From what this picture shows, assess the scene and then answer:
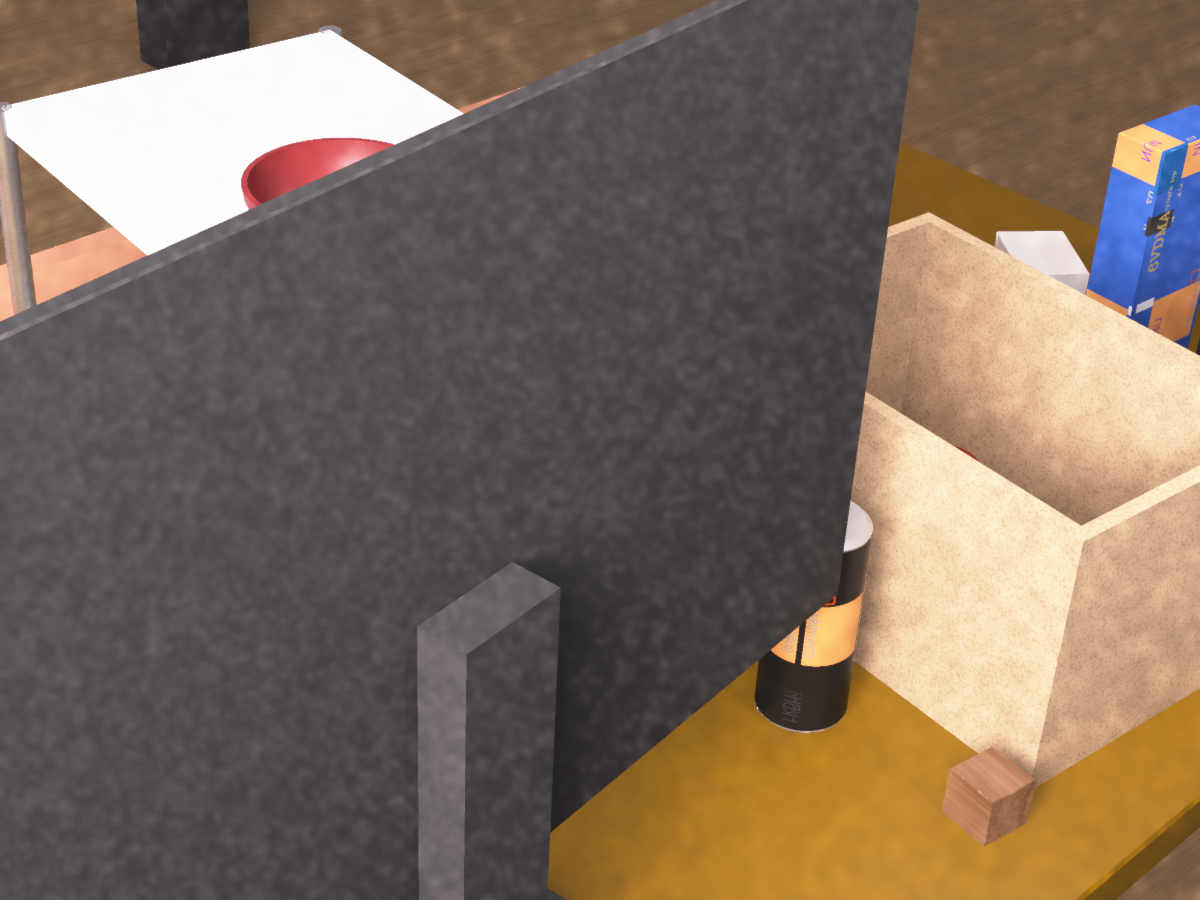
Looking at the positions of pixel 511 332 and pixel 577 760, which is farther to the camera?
pixel 577 760

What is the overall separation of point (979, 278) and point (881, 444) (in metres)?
0.216

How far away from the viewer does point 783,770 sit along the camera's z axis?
3.712 feet

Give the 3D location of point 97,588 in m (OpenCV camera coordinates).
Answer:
(-0.154, 0.043, 0.630)

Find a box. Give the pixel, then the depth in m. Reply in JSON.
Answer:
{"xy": [1153, 227], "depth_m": 1.418}

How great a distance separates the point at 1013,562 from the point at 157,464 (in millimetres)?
573

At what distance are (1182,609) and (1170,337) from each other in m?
0.413

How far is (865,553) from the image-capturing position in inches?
43.20

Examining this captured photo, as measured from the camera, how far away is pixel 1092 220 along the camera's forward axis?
11.530 ft

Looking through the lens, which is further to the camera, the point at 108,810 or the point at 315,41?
the point at 315,41

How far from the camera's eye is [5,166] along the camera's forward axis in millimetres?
1107

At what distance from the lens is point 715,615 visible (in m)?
0.983

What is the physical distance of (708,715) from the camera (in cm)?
116.7

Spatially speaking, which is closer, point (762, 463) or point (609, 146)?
point (609, 146)

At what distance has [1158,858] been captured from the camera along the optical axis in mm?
1121

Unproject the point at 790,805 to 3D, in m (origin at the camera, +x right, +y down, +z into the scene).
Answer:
(0.103, 0.192, 1.109)

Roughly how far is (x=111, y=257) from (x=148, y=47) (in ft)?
8.734

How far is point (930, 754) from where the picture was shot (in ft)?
3.766
